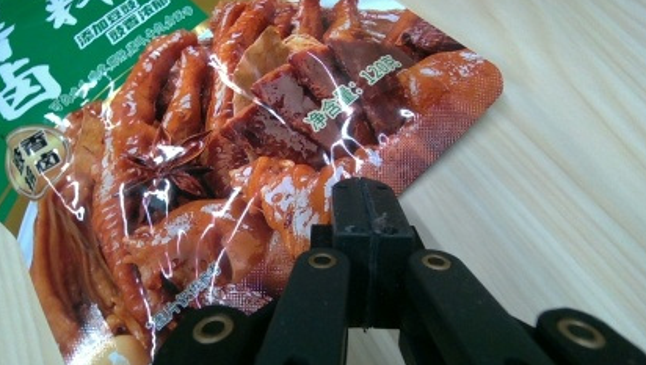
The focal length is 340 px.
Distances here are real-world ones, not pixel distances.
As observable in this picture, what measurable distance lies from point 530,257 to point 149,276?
128mm

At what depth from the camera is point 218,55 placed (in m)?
0.140

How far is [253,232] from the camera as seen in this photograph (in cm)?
10.0

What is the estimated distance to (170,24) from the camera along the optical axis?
0.148m

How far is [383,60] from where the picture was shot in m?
0.134

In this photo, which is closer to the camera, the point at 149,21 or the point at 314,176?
the point at 314,176

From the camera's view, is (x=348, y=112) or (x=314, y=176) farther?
(x=348, y=112)

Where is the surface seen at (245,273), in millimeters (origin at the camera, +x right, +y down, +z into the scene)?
(-21, 25, 94)

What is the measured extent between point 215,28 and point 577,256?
0.162 metres

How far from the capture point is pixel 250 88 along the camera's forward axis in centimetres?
13.4

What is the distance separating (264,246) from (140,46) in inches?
4.35

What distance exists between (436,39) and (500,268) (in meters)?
0.090

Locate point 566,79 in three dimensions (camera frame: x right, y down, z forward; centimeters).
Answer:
(9.4, -4.0, 13.0)

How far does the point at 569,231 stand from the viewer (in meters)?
0.114

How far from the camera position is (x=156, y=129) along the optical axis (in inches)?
5.23

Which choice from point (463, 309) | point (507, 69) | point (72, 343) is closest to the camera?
point (463, 309)

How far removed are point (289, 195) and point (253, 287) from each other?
28 mm

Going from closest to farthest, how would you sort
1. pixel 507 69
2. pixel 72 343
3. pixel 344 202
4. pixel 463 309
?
pixel 463 309, pixel 344 202, pixel 72 343, pixel 507 69

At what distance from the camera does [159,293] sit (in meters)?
0.113

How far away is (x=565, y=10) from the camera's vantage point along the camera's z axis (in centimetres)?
13.9

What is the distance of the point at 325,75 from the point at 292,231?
67 millimetres

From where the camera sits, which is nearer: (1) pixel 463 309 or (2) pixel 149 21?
(1) pixel 463 309

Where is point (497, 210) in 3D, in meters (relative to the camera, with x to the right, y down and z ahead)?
(0.061, 0.010, 0.118)
